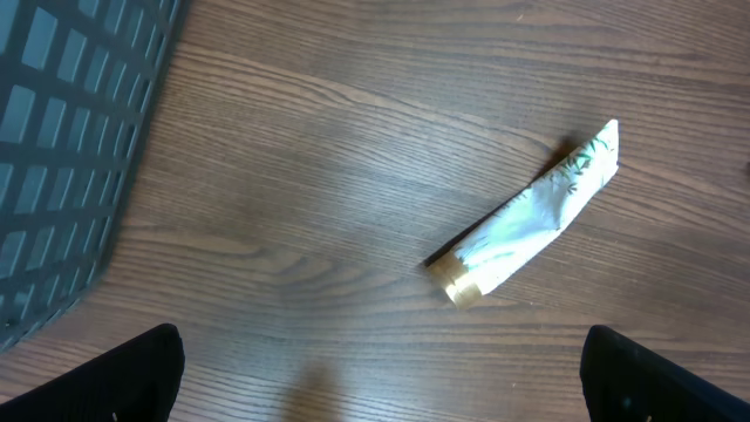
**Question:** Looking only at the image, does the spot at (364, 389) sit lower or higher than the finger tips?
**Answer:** Lower.

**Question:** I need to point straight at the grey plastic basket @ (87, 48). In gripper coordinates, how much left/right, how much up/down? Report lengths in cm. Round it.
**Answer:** 15 centimeters to the left, then 6 centimeters up.

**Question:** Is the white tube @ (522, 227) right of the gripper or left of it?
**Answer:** Right.

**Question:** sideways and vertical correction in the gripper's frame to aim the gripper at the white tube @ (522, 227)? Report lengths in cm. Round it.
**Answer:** 13 centimeters to the right, then 9 centimeters down.

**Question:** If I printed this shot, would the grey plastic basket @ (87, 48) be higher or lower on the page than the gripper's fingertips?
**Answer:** Higher.

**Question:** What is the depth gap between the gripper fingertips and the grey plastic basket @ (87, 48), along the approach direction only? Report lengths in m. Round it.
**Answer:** 0.15 meters.

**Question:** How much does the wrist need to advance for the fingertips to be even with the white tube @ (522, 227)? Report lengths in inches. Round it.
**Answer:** 9 inches.

